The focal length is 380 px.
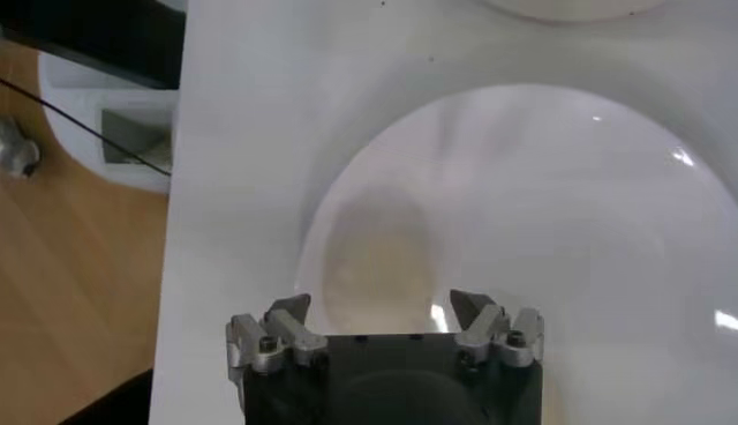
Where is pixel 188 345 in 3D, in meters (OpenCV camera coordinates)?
(-0.146, 0.101, 0.302)

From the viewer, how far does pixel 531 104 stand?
0.266m

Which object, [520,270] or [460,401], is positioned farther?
[520,270]

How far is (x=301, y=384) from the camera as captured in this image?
0.140 metres

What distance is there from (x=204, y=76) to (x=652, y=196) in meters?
0.352

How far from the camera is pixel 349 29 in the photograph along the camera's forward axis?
30.0cm

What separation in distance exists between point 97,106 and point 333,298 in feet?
2.878

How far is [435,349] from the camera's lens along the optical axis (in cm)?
15.7

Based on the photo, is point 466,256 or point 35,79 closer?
point 466,256

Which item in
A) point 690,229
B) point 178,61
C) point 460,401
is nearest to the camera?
point 460,401

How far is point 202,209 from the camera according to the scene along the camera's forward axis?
304 millimetres

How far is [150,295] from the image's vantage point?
107.4cm

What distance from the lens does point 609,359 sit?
0.272m

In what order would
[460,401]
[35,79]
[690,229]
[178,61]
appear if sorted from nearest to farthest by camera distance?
[460,401] → [690,229] → [178,61] → [35,79]

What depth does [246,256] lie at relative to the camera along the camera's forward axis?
300 millimetres

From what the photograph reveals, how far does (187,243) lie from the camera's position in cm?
30.5

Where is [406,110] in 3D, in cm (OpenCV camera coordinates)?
(2.7, -8.4, 29.4)

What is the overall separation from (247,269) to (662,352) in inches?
12.29

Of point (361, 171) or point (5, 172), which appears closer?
point (361, 171)

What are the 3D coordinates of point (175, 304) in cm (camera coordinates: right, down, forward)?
(-15.8, 6.8, 30.4)

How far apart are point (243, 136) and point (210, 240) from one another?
8.7 cm

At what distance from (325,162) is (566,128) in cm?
17.8

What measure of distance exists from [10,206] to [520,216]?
146.2 centimetres
